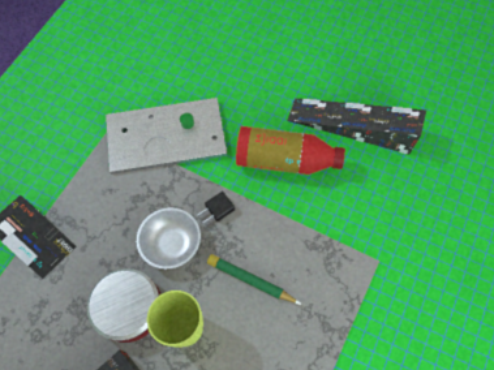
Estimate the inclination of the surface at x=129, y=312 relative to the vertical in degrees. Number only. 90
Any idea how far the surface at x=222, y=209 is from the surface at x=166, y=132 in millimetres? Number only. 149
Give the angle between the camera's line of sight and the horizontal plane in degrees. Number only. 65
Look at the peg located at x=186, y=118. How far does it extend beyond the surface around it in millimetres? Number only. 12
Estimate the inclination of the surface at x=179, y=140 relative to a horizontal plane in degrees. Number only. 1
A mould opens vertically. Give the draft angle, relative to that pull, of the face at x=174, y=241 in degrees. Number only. 90
